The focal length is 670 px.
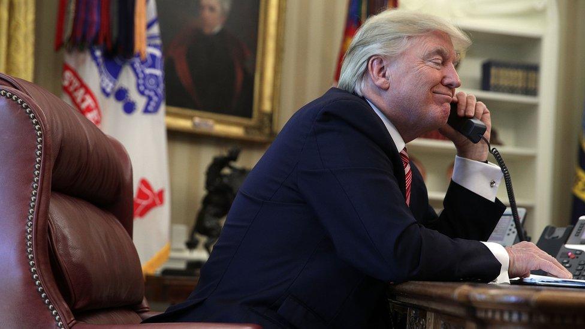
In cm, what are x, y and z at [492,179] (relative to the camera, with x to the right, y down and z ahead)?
(57, 4, 192)

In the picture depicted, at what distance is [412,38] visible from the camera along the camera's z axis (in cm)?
175

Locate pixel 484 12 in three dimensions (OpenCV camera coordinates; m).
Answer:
(1.52, -1.20, 5.29)

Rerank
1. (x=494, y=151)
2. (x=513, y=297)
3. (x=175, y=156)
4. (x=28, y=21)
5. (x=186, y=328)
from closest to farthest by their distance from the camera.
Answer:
(x=513, y=297) < (x=186, y=328) < (x=494, y=151) < (x=28, y=21) < (x=175, y=156)

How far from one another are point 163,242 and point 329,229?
281 centimetres

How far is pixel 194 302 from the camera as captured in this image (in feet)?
4.97

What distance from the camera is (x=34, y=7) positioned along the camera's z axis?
3764 millimetres

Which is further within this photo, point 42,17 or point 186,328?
point 42,17

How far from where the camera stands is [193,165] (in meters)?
4.57

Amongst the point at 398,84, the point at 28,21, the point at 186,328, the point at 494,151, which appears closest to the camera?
the point at 186,328

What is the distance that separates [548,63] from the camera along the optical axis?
512 cm

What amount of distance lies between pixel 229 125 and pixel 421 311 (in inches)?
137

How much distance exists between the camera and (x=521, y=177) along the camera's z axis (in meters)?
5.30

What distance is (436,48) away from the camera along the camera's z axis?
1.76 metres

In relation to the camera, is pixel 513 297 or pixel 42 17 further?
pixel 42 17

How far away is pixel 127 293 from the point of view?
5.87ft

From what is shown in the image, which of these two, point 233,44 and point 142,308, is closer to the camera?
point 142,308

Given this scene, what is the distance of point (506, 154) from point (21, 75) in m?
3.49

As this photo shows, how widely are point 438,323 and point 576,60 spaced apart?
4944 mm

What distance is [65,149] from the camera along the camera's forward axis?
152 centimetres

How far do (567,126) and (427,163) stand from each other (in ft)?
3.89

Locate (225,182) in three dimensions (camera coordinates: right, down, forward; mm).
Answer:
(-407, 109, 4051)

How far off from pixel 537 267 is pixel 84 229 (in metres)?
1.04
